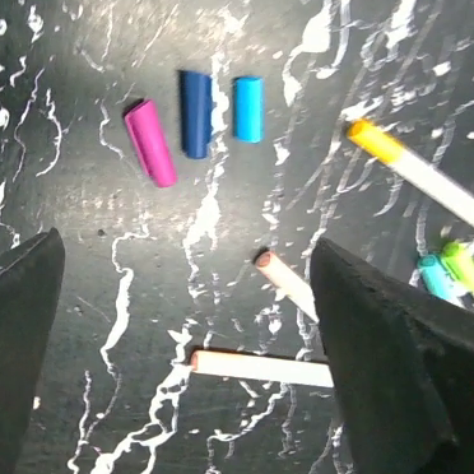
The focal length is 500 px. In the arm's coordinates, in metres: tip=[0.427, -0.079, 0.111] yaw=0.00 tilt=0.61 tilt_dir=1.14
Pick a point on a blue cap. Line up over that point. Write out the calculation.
Blue cap: at (247, 88)
Going straight down, the gripper lands at: (129, 156)
Offset right in the picture ~ 0.056 m
Offset up in the picture ~ 0.031 m
Picture right, in the arm's axes = (cos(yaw), sin(yaw)) = (cos(0.00), sin(0.00)) = (1.000, 0.000)
Picture up, in the arm's axes = (-sin(yaw), cos(yaw)) = (0.000, 1.000)
Move = offset right * picture right + offset up * picture up = 0.056 * (1.000, 0.000) + 0.031 * (0.000, 1.000) = (0.056, 0.031) m
Goal = tip + move = (0.427, -0.079) + (0.056, 0.031) = (0.483, -0.048) m
Length of the move = sqrt(0.056**2 + 0.031**2) = 0.064 m
Lined up to begin with (within 0.02 m)? 0.064 >= 0.02, so no
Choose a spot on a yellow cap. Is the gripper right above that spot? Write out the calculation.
Yellow cap: at (365, 133)
Going straight down, the gripper lands at: (129, 156)
Offset right in the picture ~ 0.122 m
Offset up in the picture ~ 0.006 m
Picture right, in the arm's axes = (cos(yaw), sin(yaw)) = (cos(0.00), sin(0.00)) = (1.000, 0.000)
Picture up, in the arm's axes = (-sin(yaw), cos(yaw)) = (0.000, 1.000)
Move = offset right * picture right + offset up * picture up = 0.122 * (1.000, 0.000) + 0.006 * (0.000, 1.000) = (0.122, 0.006) m
Goal = tip + move = (0.427, -0.079) + (0.122, 0.006) = (0.549, -0.073) m
Length of the move = sqrt(0.122**2 + 0.006**2) = 0.122 m
Lined up (within 0.02 m)? 0.122 >= 0.02, so no
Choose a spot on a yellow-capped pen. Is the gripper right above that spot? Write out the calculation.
Yellow-capped pen: at (418, 171)
Going straight down, the gripper lands at: (129, 156)
Offset right in the picture ~ 0.161 m
Offset up in the picture ~ -0.019 m
Picture right, in the arm's axes = (cos(yaw), sin(yaw)) = (cos(0.00), sin(0.00)) = (1.000, 0.000)
Picture up, in the arm's axes = (-sin(yaw), cos(yaw)) = (0.000, 1.000)
Move = offset right * picture right + offset up * picture up = 0.161 * (1.000, 0.000) + (-0.019) * (0.000, 1.000) = (0.161, -0.019) m
Goal = tip + move = (0.427, -0.079) + (0.161, -0.019) = (0.588, -0.098) m
Length of the move = sqrt(0.161**2 + (-0.019)**2) = 0.162 m
Lined up (within 0.02 m)? 0.162 >= 0.02, so no
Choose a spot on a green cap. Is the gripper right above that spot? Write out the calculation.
Green cap: at (455, 256)
Going straight down, the gripper lands at: (129, 156)
Offset right in the picture ~ 0.195 m
Offset up in the picture ~ -0.075 m
Picture right, in the arm's axes = (cos(yaw), sin(yaw)) = (cos(0.00), sin(0.00)) = (1.000, 0.000)
Picture up, in the arm's axes = (-sin(yaw), cos(yaw)) = (0.000, 1.000)
Move = offset right * picture right + offset up * picture up = 0.195 * (1.000, 0.000) + (-0.075) * (0.000, 1.000) = (0.195, -0.075) m
Goal = tip + move = (0.427, -0.079) + (0.195, -0.075) = (0.622, -0.154) m
Length of the move = sqrt(0.195**2 + (-0.075)**2) = 0.209 m
Lined up (within 0.02 m)? 0.209 >= 0.02, so no
